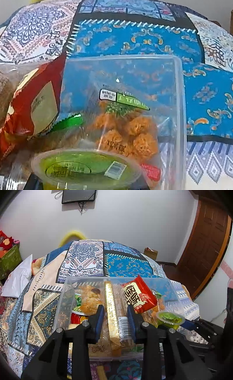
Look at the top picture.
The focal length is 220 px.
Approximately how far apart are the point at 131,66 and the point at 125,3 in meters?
0.323

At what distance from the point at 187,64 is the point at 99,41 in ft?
0.493

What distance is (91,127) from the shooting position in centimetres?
16.3

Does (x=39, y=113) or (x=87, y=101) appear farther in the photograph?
(x=87, y=101)

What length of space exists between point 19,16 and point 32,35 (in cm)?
10.5

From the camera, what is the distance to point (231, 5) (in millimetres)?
1162

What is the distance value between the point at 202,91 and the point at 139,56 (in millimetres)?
108

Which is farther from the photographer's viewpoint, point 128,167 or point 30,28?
point 30,28

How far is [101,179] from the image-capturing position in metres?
0.100

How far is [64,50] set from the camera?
34.5 centimetres

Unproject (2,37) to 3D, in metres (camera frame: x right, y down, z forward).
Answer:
(-0.220, -0.120, 0.381)

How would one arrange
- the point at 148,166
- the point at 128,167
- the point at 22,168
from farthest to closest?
the point at 148,166 → the point at 22,168 → the point at 128,167

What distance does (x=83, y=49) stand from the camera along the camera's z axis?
34.6 cm

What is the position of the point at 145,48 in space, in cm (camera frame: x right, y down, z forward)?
(4.8, -7.5, 34.5)

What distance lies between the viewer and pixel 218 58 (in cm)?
33.8

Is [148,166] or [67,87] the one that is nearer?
[148,166]

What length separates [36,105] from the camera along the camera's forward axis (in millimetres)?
140

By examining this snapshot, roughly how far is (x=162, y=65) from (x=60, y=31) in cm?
26.1

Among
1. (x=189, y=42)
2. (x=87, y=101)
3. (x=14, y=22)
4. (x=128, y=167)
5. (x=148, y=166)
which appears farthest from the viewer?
(x=14, y=22)

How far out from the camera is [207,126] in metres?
0.209

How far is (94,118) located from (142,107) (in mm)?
39

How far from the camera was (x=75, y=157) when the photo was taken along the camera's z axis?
0.110m

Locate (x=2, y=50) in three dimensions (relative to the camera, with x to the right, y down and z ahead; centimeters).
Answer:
(-20.8, -8.9, 36.2)
